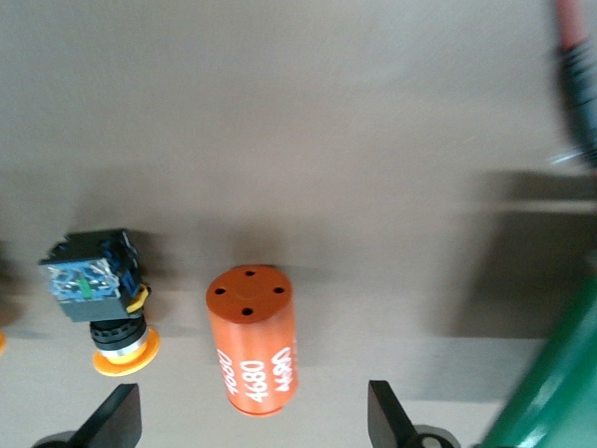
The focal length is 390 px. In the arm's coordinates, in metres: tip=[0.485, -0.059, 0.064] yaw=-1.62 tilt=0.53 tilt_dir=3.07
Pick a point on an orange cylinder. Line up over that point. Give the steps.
Orange cylinder: pixel (250, 299)
Going straight down, the gripper lands at: (259, 333)
Gap right in the picture ≈ -0.005 m
Gap up in the picture ≈ 0.008 m
Picture right, in the arm's axes = (cos(yaw), sin(yaw)) = (cos(-1.62), sin(-1.62)) = (-0.049, -0.999)
Picture up, in the arm's axes = (-sin(yaw), cos(yaw)) = (0.999, -0.049)
Move = gap right × picture right + gap up × picture up = -0.005 × (-0.049, -0.999) + 0.008 × (0.999, -0.049) = (0.008, 0.005) m
Goal = tip + move = (0.485, -0.059) + (0.008, 0.005) = (0.493, -0.054) m
Length of the move = √(0.008² + 0.005²) = 0.009 m
Lined up before moving (within 0.02 m)? 0.009 < 0.02, so yes
